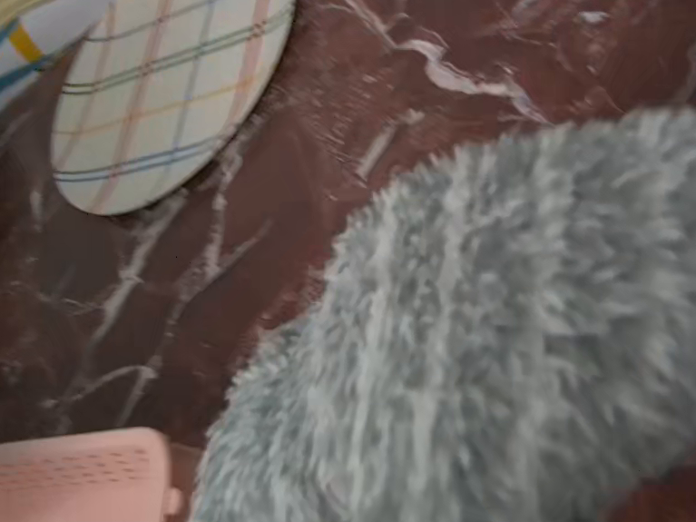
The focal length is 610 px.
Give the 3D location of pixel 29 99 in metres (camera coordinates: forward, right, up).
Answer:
(0.618, -0.307, 0.150)

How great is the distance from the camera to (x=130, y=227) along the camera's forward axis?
45.4 centimetres

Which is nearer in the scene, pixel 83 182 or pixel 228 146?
pixel 228 146

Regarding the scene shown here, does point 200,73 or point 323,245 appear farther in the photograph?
point 200,73

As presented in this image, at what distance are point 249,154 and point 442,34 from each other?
147 millimetres

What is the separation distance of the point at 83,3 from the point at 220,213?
1.160 feet

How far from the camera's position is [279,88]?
1.349 feet

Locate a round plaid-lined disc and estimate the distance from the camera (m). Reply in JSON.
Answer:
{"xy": [177, 64], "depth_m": 0.486}

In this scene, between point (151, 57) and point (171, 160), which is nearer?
point (171, 160)

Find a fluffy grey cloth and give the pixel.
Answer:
(497, 328)

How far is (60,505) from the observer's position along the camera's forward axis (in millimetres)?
396

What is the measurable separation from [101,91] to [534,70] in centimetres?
38.6

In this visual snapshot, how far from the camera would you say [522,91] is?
0.989 ft

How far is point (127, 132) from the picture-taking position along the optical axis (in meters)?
0.490

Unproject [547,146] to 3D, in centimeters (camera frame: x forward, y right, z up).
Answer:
(8.1, 2.8, 1.5)

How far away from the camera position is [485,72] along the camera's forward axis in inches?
12.54

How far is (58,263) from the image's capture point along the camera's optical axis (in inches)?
19.27

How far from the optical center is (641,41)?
10.71 inches

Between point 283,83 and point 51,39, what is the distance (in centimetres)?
35.9
